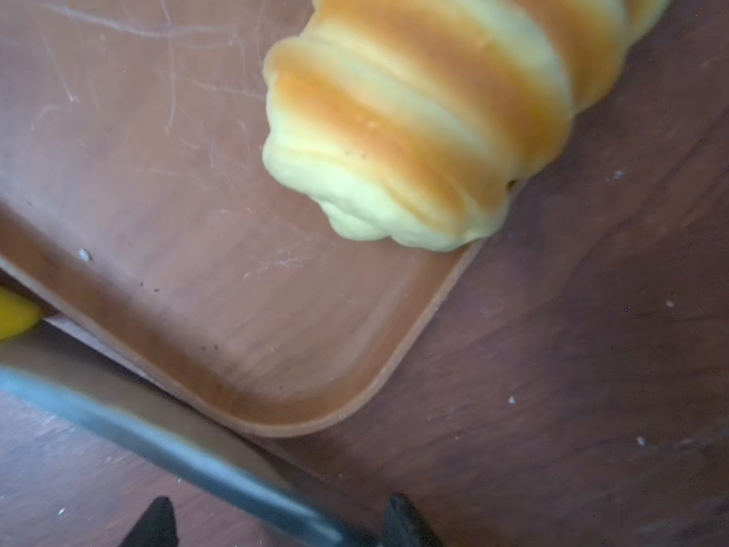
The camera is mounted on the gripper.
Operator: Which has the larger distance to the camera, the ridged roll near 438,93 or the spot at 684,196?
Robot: the spot at 684,196
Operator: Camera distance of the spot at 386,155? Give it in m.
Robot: ~0.084m
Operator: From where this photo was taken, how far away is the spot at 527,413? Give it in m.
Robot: ~0.135m
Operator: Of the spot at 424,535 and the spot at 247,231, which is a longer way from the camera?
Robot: the spot at 247,231
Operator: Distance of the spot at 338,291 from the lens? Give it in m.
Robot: ~0.118m
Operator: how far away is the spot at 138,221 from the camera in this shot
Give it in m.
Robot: ~0.103m
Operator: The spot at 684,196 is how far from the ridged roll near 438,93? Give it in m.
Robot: ~0.103m
